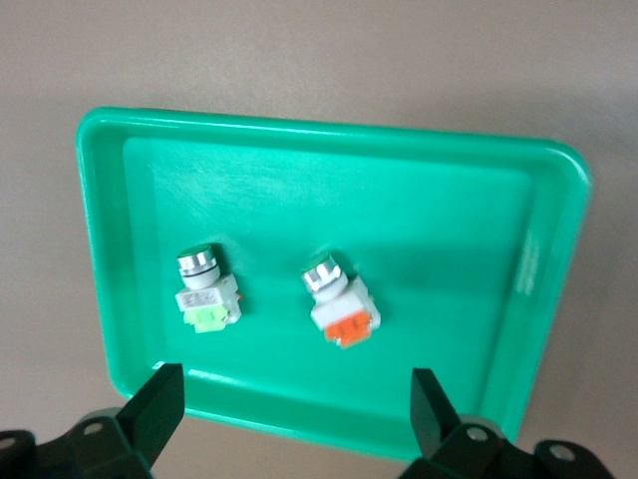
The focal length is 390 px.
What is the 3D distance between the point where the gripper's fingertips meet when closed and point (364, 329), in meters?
0.112

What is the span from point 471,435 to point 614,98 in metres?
0.225

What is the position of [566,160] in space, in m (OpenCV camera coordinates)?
(0.137, -0.047, 0.215)

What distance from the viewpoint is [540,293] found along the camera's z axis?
9.86 inches

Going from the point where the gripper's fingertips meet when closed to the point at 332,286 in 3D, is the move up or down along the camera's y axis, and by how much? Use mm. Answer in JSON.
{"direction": "up", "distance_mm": 32}

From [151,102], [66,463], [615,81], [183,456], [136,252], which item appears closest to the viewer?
[66,463]

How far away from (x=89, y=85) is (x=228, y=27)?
116 millimetres

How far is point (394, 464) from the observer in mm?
343

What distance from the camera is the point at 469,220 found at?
0.855ft

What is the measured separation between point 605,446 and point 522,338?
0.418 ft

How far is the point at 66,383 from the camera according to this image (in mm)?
384

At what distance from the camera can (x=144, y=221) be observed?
0.308 m

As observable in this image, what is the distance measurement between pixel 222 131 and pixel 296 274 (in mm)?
117

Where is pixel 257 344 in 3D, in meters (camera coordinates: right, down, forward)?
(-0.055, 0.086, 0.328)

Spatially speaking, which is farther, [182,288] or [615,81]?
[182,288]

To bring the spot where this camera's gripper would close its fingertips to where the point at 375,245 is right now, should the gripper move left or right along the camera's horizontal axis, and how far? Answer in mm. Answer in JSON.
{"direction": "right", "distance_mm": 49}

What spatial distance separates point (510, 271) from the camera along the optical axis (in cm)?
26.6

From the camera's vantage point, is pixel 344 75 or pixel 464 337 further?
pixel 464 337

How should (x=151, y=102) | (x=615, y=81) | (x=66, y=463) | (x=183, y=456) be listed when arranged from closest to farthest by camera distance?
(x=66, y=463) → (x=615, y=81) → (x=151, y=102) → (x=183, y=456)

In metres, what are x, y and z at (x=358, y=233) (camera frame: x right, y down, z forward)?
(0.026, -0.008, 0.278)

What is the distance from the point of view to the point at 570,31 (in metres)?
0.218

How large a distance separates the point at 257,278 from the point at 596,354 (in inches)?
10.09

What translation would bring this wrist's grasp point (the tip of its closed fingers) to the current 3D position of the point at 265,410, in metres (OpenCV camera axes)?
(-0.038, 0.081, 0.168)

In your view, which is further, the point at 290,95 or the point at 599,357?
the point at 599,357

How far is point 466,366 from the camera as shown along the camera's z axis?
0.297 m

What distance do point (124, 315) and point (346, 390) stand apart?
0.201 metres

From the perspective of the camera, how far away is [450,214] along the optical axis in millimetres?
262
